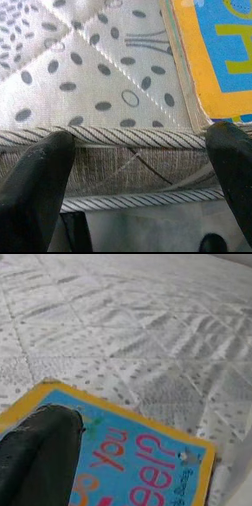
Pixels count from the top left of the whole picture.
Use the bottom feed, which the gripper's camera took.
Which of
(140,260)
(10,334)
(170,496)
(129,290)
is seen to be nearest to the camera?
(170,496)

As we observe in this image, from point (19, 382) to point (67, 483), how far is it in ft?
1.013

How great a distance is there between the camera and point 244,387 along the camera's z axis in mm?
470

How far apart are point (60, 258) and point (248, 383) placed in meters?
0.575

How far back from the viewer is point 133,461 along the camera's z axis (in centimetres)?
30.5

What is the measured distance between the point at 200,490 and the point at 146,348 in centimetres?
26.4

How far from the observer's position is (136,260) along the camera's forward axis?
0.998 meters

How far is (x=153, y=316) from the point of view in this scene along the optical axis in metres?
0.636

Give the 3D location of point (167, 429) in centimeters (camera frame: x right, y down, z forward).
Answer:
(4.2, 5.0, 35.2)

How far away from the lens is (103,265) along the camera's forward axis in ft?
2.892

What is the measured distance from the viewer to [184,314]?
0.678 meters

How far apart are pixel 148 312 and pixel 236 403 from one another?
28.4 cm

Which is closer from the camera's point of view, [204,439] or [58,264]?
[204,439]

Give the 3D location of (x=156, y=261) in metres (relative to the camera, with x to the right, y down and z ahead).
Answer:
(0.090, -0.343, 1.038)

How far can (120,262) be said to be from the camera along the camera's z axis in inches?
37.09

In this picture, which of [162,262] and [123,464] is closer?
[123,464]

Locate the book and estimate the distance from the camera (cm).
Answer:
(115, 492), 27.3 cm

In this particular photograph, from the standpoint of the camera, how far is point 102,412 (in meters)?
0.356
